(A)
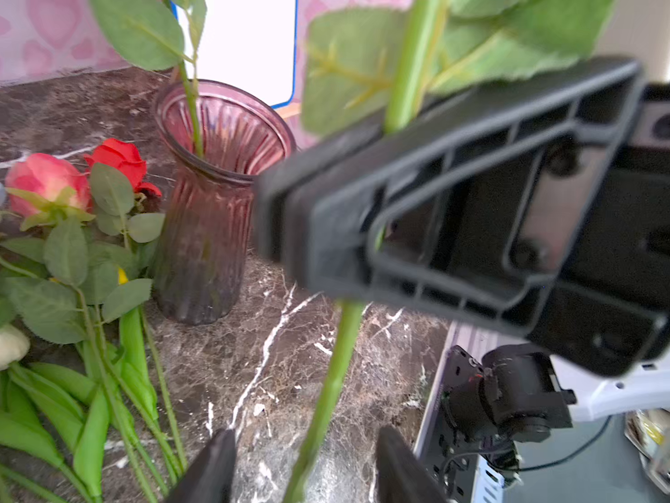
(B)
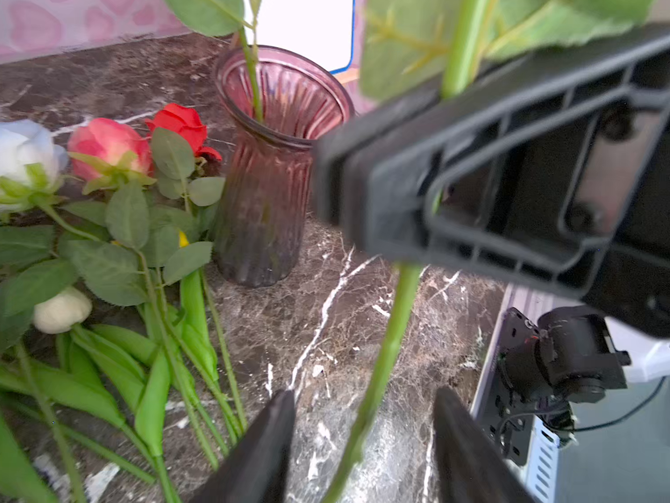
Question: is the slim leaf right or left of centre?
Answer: Left.

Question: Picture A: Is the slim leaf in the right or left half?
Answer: Left.

